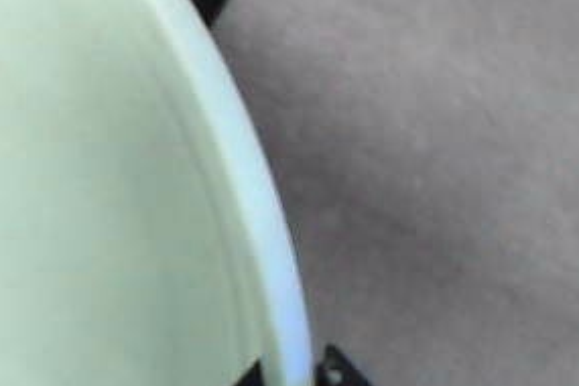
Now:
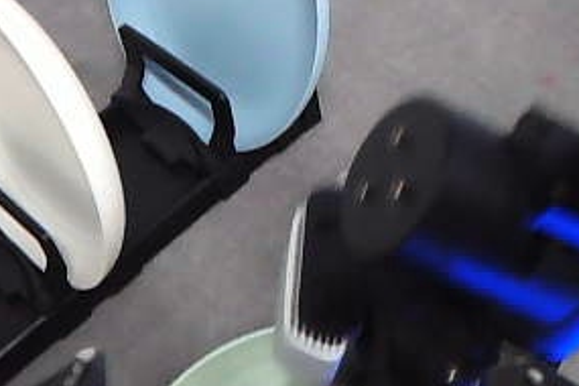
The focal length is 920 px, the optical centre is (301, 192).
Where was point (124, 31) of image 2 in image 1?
out of view
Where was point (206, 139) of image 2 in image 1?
out of view
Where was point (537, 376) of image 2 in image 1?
on the gripper
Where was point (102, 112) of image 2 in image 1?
out of view
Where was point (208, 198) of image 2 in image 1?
out of view
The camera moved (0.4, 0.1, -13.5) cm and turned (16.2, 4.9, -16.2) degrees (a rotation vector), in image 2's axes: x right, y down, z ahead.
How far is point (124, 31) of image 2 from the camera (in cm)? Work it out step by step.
Same point in image 1: out of view, so can't triangulate
Depth ≈ 61.9 cm
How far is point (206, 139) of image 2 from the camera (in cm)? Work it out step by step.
Same point in image 1: out of view, so can't triangulate
Depth ≈ 61.5 cm
